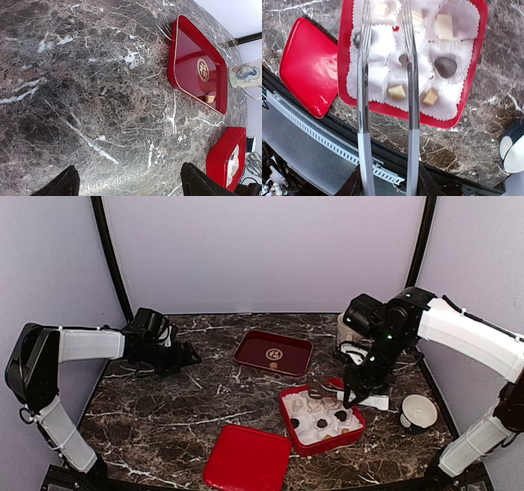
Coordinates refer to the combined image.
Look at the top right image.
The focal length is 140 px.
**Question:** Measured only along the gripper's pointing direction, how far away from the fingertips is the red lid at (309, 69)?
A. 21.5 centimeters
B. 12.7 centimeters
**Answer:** A

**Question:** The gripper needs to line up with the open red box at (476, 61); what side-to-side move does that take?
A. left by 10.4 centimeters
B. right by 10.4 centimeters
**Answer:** B

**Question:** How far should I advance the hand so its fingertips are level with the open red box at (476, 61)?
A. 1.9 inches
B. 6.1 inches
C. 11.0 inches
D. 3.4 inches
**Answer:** D

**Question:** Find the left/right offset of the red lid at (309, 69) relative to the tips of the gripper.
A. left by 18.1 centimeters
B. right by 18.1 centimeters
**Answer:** A

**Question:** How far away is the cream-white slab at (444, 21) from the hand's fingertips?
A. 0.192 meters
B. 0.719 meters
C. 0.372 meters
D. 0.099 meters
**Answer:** A

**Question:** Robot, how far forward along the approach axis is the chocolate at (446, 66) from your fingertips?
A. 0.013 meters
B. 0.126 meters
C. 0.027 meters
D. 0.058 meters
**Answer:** B

